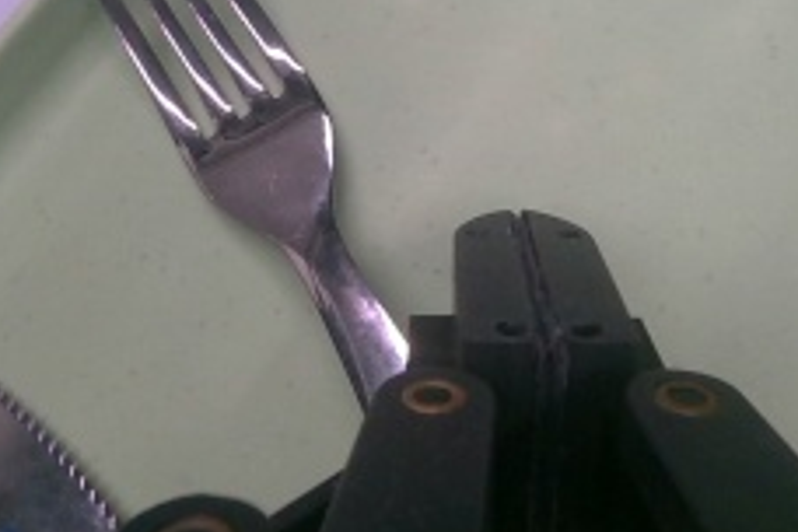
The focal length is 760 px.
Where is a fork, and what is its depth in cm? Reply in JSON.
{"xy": [260, 155], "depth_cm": 12.4}
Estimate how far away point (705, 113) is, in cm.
12.0
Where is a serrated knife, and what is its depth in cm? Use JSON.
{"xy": [36, 505], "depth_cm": 11.1}
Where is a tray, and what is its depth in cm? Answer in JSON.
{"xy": [764, 40], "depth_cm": 12.2}
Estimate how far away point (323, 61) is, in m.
0.128
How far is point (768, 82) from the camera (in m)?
0.120
